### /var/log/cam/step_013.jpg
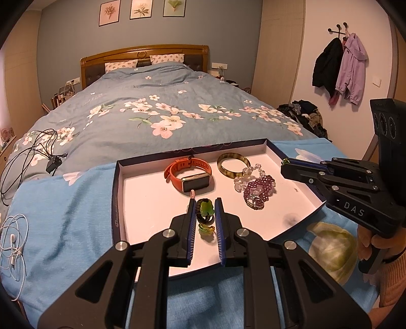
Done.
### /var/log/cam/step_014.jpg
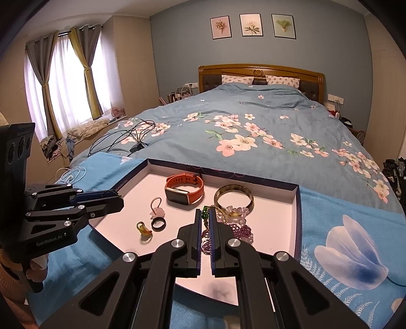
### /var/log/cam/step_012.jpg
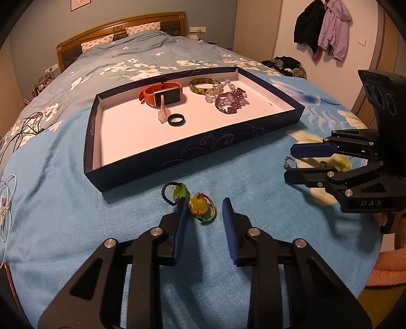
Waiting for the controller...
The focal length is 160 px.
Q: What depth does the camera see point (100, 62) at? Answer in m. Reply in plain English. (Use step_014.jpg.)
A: The camera is separated from point (100, 62) by 1.614 metres.
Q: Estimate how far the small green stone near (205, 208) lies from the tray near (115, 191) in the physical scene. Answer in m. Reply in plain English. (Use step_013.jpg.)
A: The direct distance between the tray near (115, 191) and the small green stone near (205, 208) works out to 0.133 metres.
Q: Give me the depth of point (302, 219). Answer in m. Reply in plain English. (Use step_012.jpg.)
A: The camera is separated from point (302, 219) by 0.122 metres.
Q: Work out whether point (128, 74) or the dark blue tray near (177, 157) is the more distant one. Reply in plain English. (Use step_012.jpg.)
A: Of the two, point (128, 74) and the dark blue tray near (177, 157), the farther is point (128, 74).
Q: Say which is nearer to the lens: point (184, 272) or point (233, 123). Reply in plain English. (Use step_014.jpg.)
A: Comparing how far point (184, 272) and point (233, 123) are from the camera, the nearer is point (184, 272).
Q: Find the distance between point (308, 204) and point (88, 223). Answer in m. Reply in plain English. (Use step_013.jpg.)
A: Point (308, 204) and point (88, 223) sit about 0.342 metres from each other.
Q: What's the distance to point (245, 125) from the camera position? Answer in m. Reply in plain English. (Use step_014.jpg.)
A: Seen from the camera, point (245, 125) lies at a depth of 0.704 metres.
